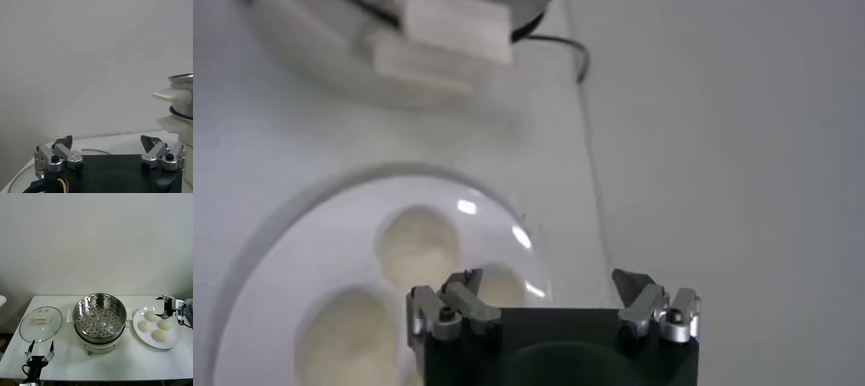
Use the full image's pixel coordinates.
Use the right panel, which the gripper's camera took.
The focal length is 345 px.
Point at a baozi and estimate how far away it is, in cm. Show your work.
Position in the image: (416, 245)
Opposite edges: (379, 259), (458, 237)
Size in pixels = √((458 - 379)² + (259 - 237)²) = 82 px
Real size ≈ 8.4 cm
Depth = focal length × real size / size in pixels = 345 × 8.4 / 82 = 35.3 cm
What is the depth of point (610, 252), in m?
0.518
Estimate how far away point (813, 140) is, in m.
0.355
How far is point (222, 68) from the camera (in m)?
0.304
